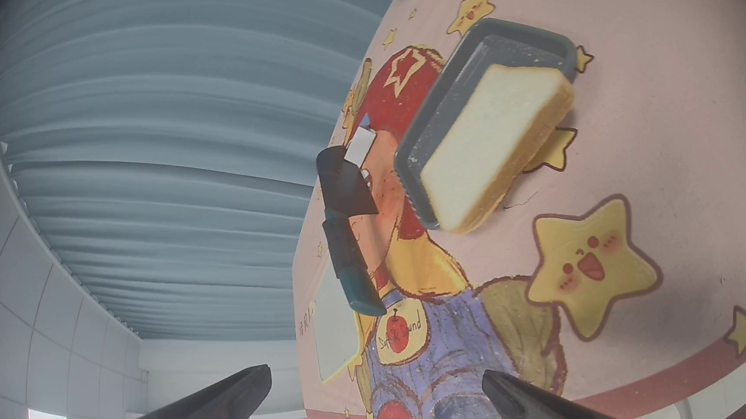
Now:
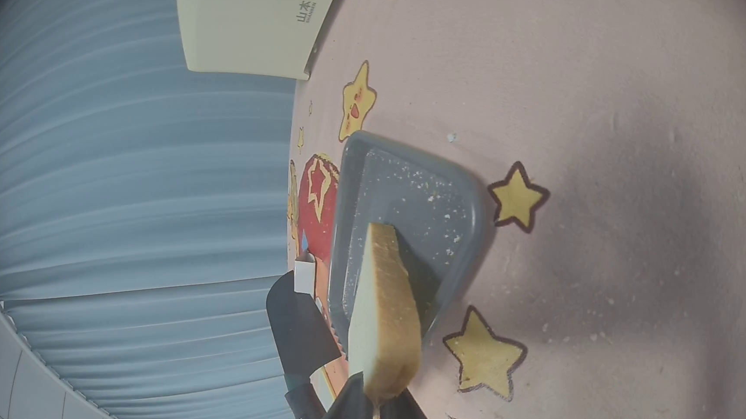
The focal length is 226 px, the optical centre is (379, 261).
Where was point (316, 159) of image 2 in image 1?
[409, 49]
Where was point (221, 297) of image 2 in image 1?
[237, 190]
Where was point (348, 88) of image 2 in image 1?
[467, 1]
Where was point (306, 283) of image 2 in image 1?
[358, 151]
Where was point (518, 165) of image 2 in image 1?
[579, 47]
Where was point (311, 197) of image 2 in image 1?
[390, 80]
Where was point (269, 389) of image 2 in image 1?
[255, 298]
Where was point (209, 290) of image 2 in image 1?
[228, 181]
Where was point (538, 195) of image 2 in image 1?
[587, 59]
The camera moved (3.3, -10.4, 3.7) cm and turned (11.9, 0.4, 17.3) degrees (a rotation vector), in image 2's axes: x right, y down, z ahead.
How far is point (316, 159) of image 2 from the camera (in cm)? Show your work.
Same point in image 1: (409, 49)
Lens distortion: too large to triangulate
Estimated depth ≈ 23.2 cm
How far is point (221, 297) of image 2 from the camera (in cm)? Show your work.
Same point in image 1: (237, 190)
Lens distortion: too large to triangulate
Estimated depth ≈ 103.0 cm
